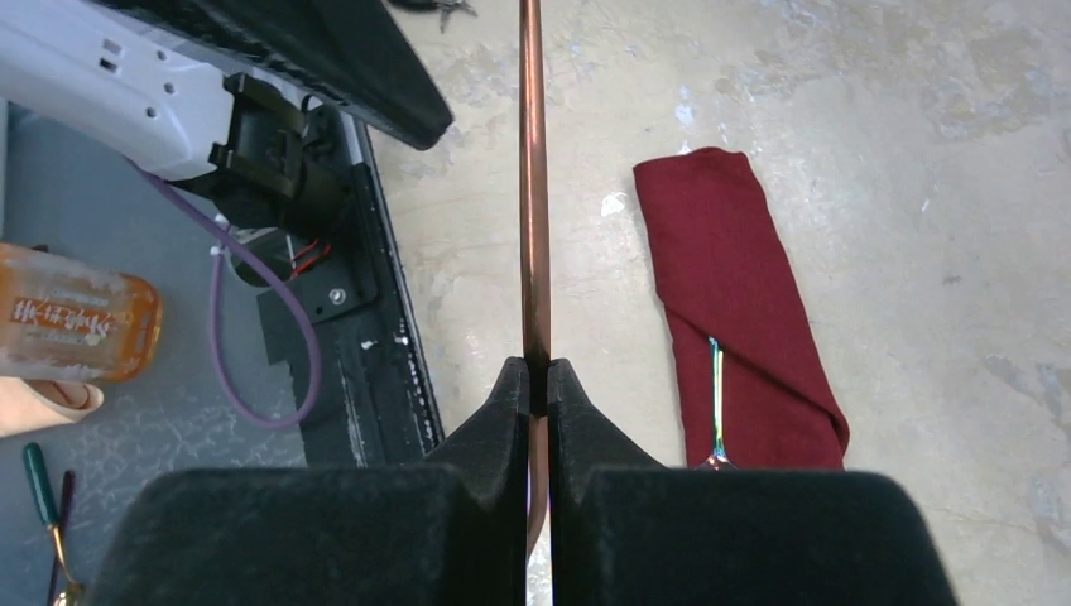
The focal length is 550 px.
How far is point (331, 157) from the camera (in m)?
0.49
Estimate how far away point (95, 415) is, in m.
0.50
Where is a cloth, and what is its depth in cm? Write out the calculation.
Pixel: (723, 272)
Endpoints: (670, 327), (801, 303)
Size in pixels = √((801 − 670)² + (327 − 303)²) = 133 px
True size ≈ 8.6 cm
Distance = focal length × true size ÷ size in pixels = 550 × 8.6 ÷ 133 = 35.6 cm
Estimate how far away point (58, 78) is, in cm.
26.1
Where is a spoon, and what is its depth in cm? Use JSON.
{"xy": [34, 457], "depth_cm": 50.4}
